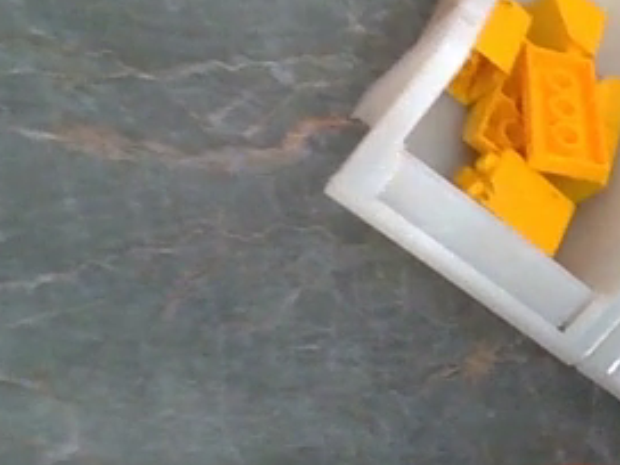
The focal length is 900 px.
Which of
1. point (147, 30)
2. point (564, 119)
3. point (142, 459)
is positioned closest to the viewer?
point (142, 459)

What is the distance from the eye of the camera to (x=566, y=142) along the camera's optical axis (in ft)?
1.185

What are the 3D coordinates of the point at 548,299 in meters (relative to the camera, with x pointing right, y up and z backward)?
(0.089, -0.025, -0.327)

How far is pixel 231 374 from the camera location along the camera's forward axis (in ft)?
1.003

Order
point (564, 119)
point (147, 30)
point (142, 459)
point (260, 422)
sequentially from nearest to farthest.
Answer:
point (142, 459) → point (260, 422) → point (147, 30) → point (564, 119)

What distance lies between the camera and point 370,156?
0.308 m

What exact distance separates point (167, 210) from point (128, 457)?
0.273ft

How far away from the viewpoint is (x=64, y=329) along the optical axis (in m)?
0.288

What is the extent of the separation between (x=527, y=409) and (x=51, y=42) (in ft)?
0.739

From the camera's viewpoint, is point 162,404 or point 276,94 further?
point 276,94

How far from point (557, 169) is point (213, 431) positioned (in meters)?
0.167

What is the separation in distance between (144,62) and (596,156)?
0.589 feet

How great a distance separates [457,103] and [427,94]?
9.4 cm

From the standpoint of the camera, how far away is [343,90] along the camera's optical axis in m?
0.368

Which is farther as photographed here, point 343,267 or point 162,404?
point 343,267

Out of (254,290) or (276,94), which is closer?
(254,290)

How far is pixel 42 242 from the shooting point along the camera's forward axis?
294 mm

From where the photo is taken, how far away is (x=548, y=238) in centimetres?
34.4

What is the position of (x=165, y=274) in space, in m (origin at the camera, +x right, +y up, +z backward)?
(-0.047, -0.014, -0.308)

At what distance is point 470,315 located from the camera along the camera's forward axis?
358mm

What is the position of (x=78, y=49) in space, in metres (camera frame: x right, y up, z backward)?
(-0.079, 0.064, -0.323)

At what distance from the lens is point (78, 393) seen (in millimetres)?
283

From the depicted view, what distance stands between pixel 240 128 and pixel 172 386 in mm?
100
